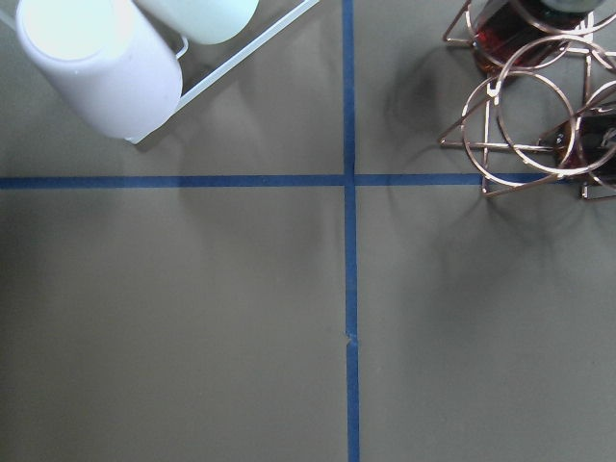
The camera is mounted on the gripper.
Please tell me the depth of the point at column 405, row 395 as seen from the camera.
0.377 meters or so.

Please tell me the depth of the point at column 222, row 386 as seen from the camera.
0.374 meters or so.

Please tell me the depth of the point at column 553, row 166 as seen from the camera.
0.387 meters or so.

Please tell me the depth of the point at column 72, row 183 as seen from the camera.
0.379 meters or so.

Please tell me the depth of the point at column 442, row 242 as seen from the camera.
0.383 meters or so.

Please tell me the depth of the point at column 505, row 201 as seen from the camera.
0.386 meters or so.

